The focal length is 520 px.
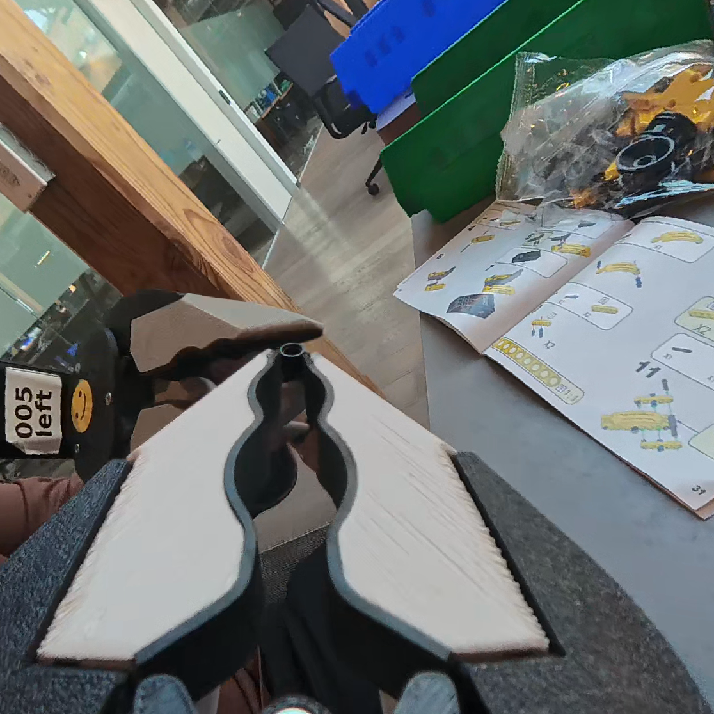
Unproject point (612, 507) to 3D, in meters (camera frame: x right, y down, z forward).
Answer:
(0.112, 0.071, 0.241)

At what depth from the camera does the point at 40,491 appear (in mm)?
426

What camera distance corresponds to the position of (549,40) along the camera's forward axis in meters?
0.458

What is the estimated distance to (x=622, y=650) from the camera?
65mm

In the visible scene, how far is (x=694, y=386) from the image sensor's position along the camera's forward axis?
0.261m

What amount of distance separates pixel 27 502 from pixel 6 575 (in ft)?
1.424

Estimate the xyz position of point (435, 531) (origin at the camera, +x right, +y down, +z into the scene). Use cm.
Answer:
(1.2, 2.8, 8.0)

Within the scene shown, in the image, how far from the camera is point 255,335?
0.528 feet

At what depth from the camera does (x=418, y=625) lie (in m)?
0.065

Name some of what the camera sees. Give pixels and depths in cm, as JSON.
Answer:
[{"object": "small black pin", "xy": [292, 349], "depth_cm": 14.2}]

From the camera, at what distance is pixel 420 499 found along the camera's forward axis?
0.087 m

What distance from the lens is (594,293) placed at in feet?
1.098
